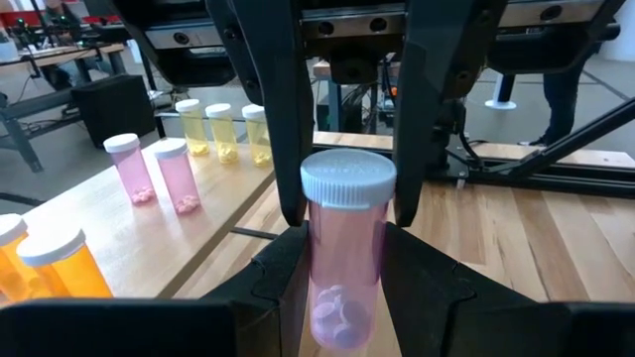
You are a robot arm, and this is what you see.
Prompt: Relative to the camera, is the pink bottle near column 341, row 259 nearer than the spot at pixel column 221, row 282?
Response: yes

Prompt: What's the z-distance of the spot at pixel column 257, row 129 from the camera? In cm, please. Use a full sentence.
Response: The spot at pixel column 257, row 129 has a depth from the camera of 33.3 centimeters.

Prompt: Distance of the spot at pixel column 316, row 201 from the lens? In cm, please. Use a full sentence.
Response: The z-distance from the camera to the spot at pixel column 316, row 201 is 9.3 centimeters.

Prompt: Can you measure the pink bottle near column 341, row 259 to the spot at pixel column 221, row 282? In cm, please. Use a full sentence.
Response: The real-world distance between the pink bottle near column 341, row 259 and the spot at pixel column 221, row 282 is approximately 34.8 centimeters.

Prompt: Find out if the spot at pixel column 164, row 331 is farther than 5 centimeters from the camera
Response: no

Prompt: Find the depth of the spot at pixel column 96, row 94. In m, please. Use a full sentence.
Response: The estimated depth of the spot at pixel column 96, row 94 from the camera is 2.543 meters.

